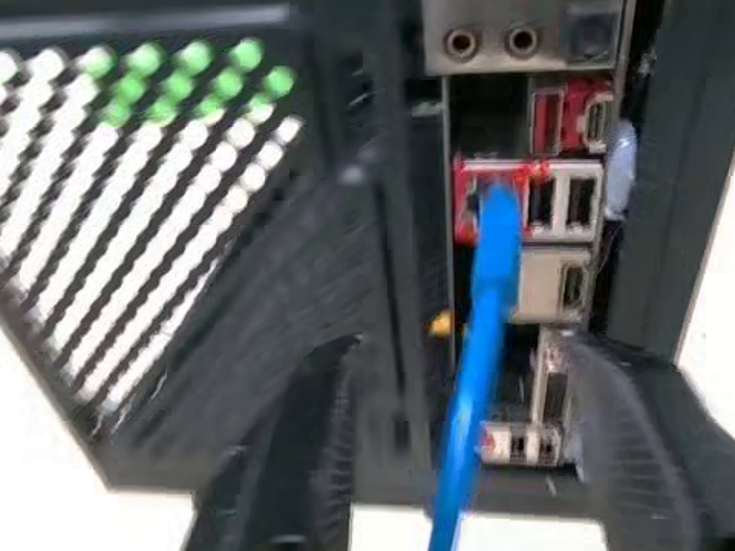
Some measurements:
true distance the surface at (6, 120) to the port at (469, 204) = 3.8 inches
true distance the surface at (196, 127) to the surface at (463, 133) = 2.1 inches
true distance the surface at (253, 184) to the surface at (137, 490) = 5.0 inches
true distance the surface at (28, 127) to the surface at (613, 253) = 5.0 inches
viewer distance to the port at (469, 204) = 5.0 inches
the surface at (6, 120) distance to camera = 5.1 inches
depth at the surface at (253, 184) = 5.2 inches
